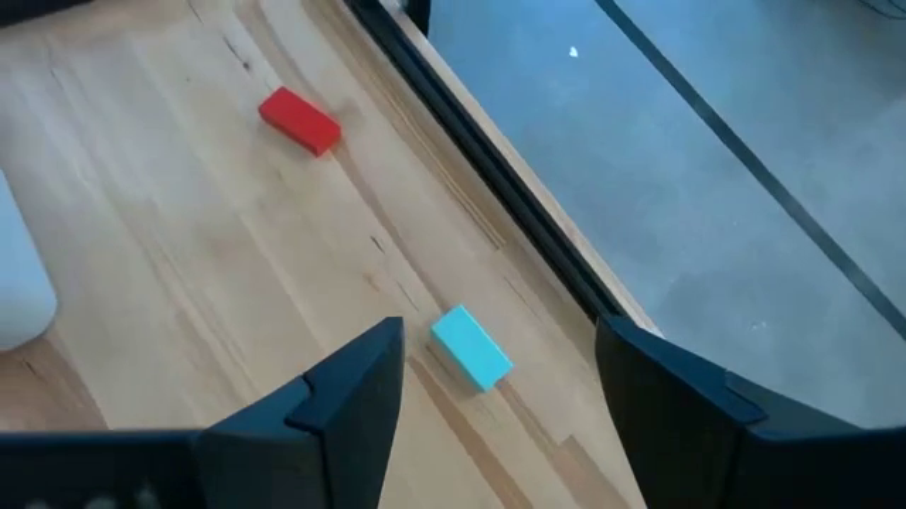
I'm about to grab the teal block seen at (470, 347). How wide is it? For the teal block seen at (470, 347), the width is 31mm.
Work out how long the teal block seen at (470, 347) is. In the real world, the longest dimension of the teal block seen at (470, 347) is about 62mm.
